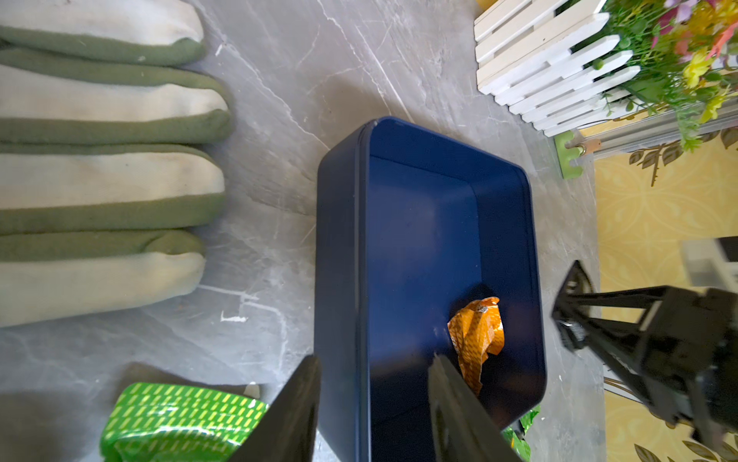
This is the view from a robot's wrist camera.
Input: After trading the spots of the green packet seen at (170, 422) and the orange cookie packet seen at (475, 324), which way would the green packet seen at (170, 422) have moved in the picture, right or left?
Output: Right
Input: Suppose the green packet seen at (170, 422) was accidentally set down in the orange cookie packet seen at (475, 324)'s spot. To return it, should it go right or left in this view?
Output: Left
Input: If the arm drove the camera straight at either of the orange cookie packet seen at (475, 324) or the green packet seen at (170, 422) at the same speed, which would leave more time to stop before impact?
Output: The orange cookie packet
